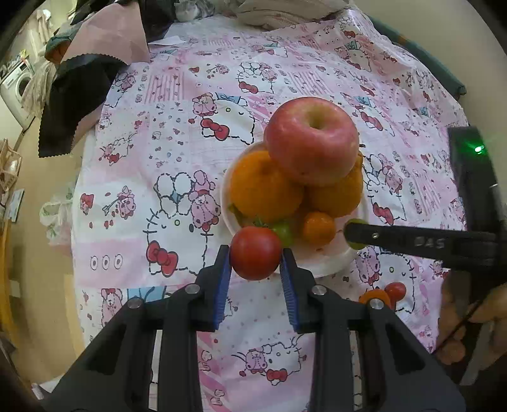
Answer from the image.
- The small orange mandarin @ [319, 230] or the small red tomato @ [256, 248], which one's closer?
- the small red tomato
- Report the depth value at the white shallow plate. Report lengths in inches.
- approximately 8.3 in
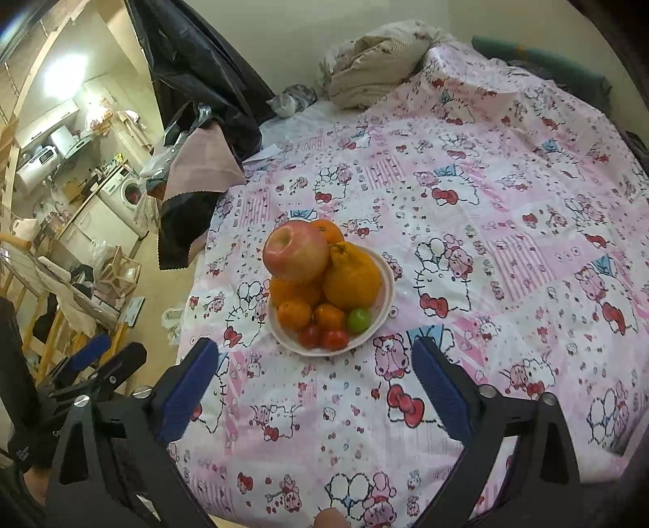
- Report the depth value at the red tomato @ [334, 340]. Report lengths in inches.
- approximately 11.9 in
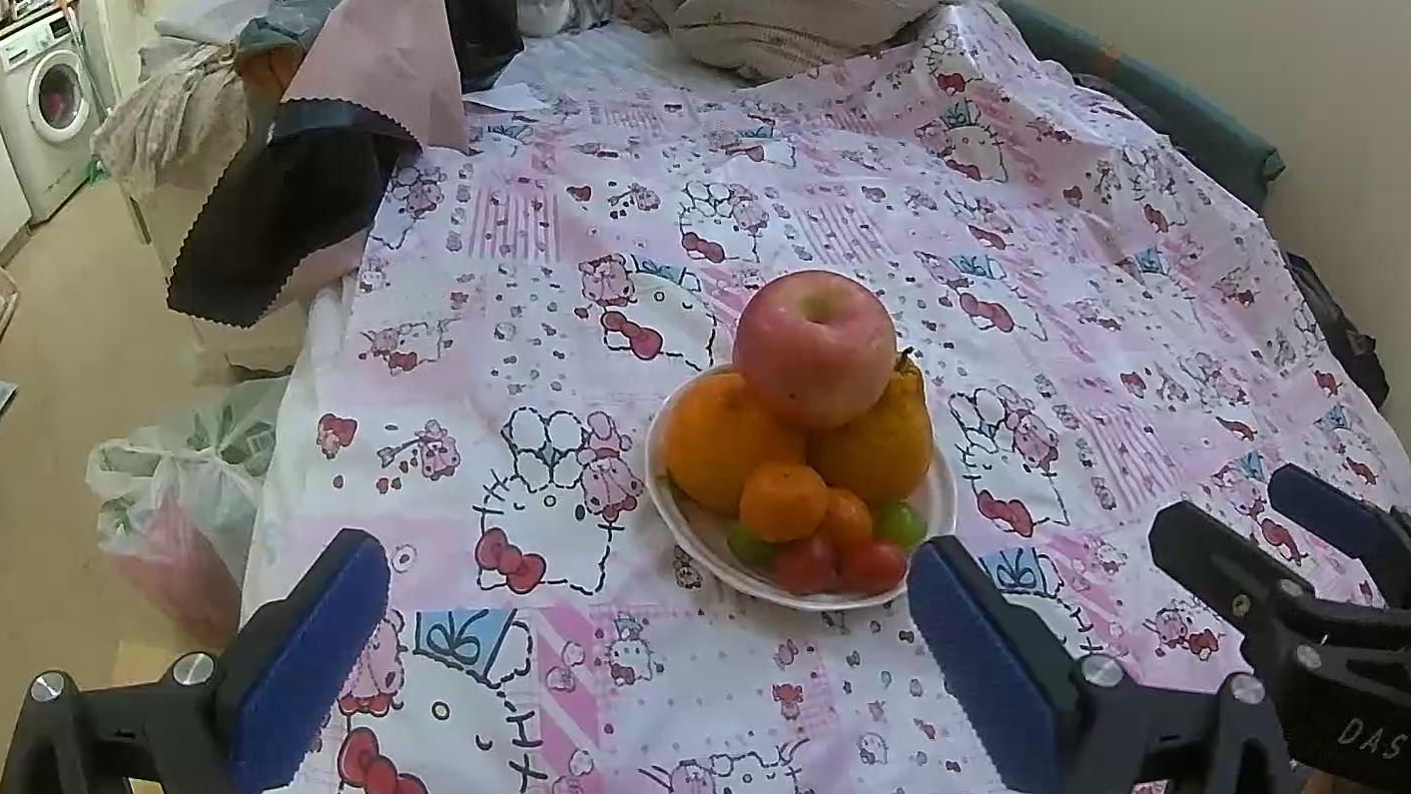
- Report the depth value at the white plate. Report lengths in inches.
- approximately 13.2 in
